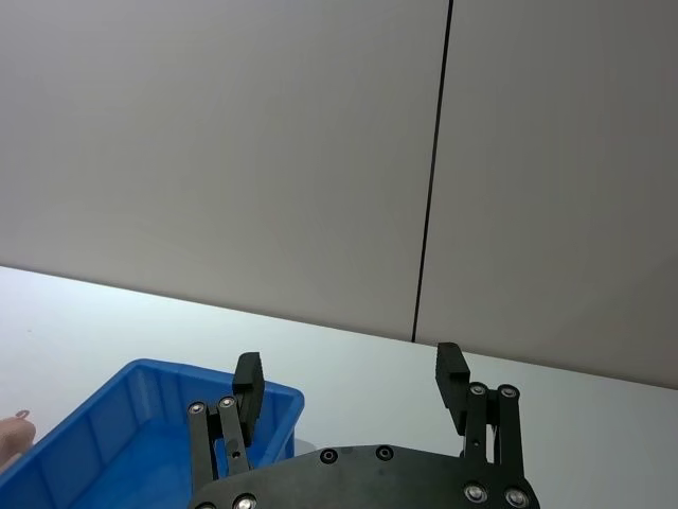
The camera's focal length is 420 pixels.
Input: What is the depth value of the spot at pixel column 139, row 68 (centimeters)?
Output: 53.3
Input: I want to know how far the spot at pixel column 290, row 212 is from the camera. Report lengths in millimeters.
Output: 552
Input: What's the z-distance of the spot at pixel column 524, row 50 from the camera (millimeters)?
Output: 413
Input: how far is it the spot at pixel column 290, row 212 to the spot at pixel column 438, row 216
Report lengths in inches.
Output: 7.5
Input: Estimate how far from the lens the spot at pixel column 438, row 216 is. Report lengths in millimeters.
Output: 501
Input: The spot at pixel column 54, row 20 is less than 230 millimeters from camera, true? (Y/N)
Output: N
